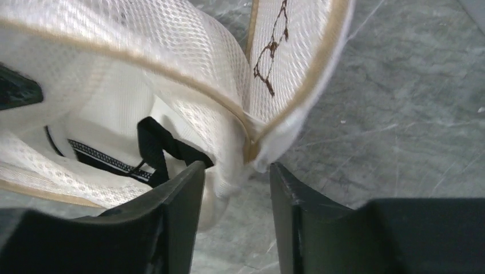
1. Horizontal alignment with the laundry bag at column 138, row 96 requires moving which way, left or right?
left
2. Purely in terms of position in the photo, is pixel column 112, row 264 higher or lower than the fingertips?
lower
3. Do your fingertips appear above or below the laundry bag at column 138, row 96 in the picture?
below
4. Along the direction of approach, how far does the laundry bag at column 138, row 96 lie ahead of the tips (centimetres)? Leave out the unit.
8.0
